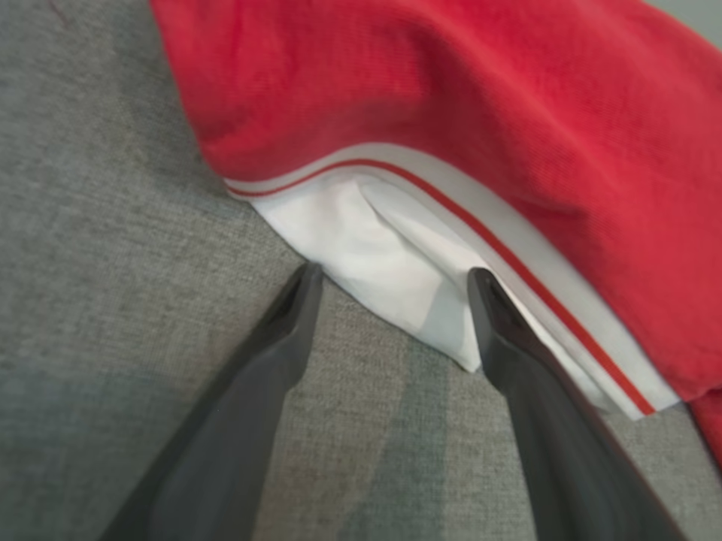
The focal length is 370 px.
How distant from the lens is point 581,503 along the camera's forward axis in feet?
0.180

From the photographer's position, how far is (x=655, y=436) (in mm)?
186

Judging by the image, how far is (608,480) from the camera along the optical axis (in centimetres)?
5.6

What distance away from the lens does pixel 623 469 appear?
2.22 inches
